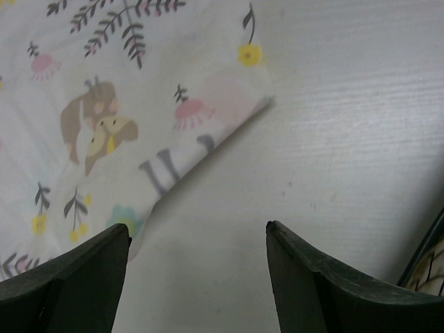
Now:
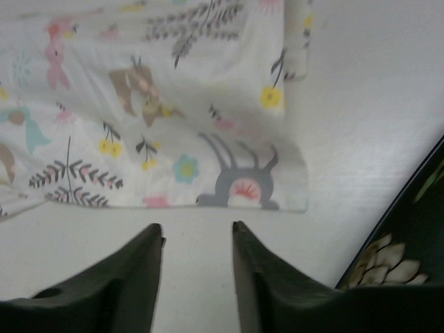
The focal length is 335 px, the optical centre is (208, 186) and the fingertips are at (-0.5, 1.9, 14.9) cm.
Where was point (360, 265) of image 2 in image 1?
[412, 282]
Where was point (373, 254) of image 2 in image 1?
[428, 265]
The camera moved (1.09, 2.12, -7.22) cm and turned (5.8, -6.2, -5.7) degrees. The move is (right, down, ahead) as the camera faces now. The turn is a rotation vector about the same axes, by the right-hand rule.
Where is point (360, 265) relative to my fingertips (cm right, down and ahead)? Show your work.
In image 1: (412, 282)
Lens distortion: small
With the camera's turn undone = (412, 282) rotated by (-5.8, 6.2, 5.7) degrees = (461, 354)
Disparity in x = 461 - 360 = 101 px
Pixels from centre = 461 - 208 = 253 px
Depth = (focal length * move right - pixels from centre * move ahead) / disparity = (335 * 1.09 - 253 * (-7.22)) / 101 = (365.15 - (-1826.66)) / 101 = 2191.81 / 101 = 21.7 cm
Right of the camera = (x - centre x) * depth / focal length = (360 - 208) * 21.7 / 335 = 9.8 cm
Down from the camera = (y - centre y) * depth / focal length = (265 - 186) * 21.7 / 335 = 5.1 cm
From the fingertips = (right, down, depth) - fingertips = (9.8, 5.1, 21.7) - (-0.5, 1.9, 14.9) = (10.3, 3.2, 6.8) cm
Between the fingers? no
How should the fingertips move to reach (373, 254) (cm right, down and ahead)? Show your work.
In image 1: (428, 265)
Lens distortion: small
With the camera's turn undone = (428, 265) rotated by (-5.8, 6.2, 5.7) degrees = (481, 336)
Disparity in x = 481 - 373 = 108 px
Pixels from centre = 481 - 208 = 273 px
Depth = (focal length * move right - pixels from centre * move ahead) / disparity = (335 * 1.09 - 273 * (-7.22)) / 108 = (365.15 - (-1971.06)) / 108 = 2336.21 / 108 = 21.6 cm
Right of the camera = (x - centre x) * depth / focal length = (373 - 208) * 21.6 / 335 = 10.6 cm
Down from the camera = (y - centre y) * depth / focal length = (254 - 186) * 21.6 / 335 = 4.4 cm
From the fingertips = (right, down, depth) - fingertips = (10.6, 4.4, 21.6) - (-0.5, 1.9, 14.9) = (11.1, 2.5, 6.7) cm
Between the fingers? no
